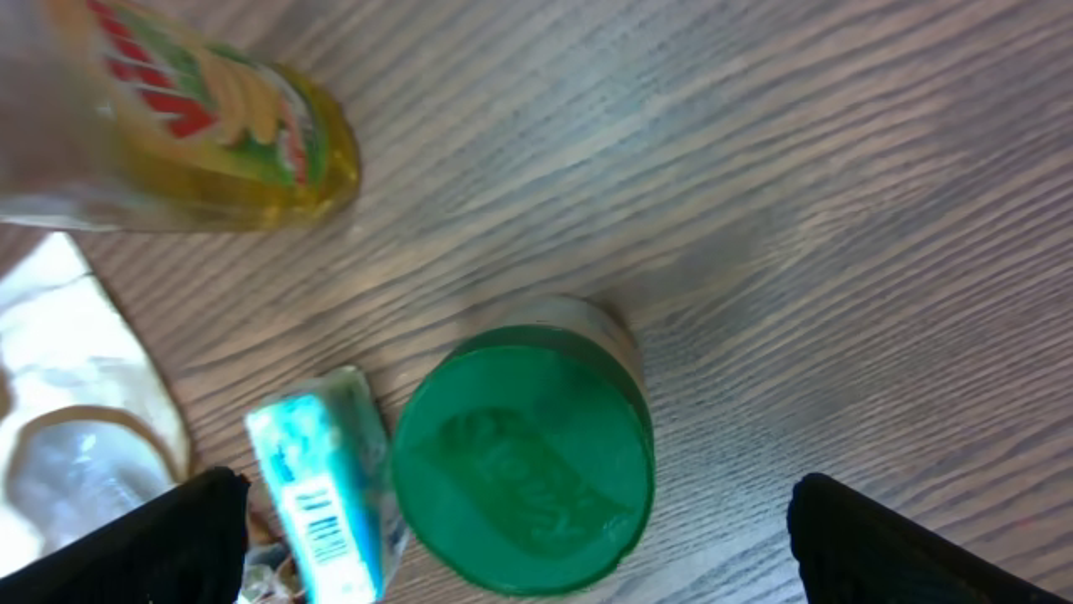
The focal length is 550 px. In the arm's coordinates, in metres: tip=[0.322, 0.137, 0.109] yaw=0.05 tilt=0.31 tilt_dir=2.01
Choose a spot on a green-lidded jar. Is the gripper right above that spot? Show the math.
Green-lidded jar: pixel (523, 458)
Where the gripper would land: (550, 425)
Offset right in the image: about -0.005 m
Offset up in the image: about -0.009 m
Image right, in the arm's axes = (cos(yaw), sin(yaw)) = (cos(0.05), sin(0.05)) = (0.999, 0.050)
Image up, in the arm's axes = (-sin(yaw), cos(yaw)) = (-0.050, 0.999)
Move = offset right * image right + offset up * image up = -0.005 * (0.999, 0.050) + (-0.009) * (-0.050, 0.999) = (-0.005, -0.009) m
New position = tip + move = (0.322, 0.137) + (-0.005, -0.009) = (0.317, 0.128) m
Distance to move = sqrt((-0.005)^2 + (-0.009)^2) = 0.010 m
Lined up (within 0.02 m)? 0.010 < 0.02, so yes
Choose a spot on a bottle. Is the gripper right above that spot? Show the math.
Bottle: pixel (170, 135)
Where the gripper would land: (550, 425)
Offset right in the image: about -0.087 m
Offset up in the image: about 0.067 m
Image right, in the arm's axes = (cos(yaw), sin(yaw)) = (cos(0.05), sin(0.05)) = (0.999, 0.050)
Image up, in the arm's axes = (-sin(yaw), cos(yaw)) = (-0.050, 0.999)
Move = offset right * image right + offset up * image up = -0.087 * (0.999, 0.050) + 0.067 * (-0.050, 0.999) = (-0.090, 0.063) m
New position = tip + move = (0.322, 0.137) + (-0.090, 0.063) = (0.232, 0.200) m
Distance to move = sqrt((-0.090)^2 + 0.063^2) = 0.110 m
Lined up (within 0.02 m)? 0.110 >= 0.02, so no
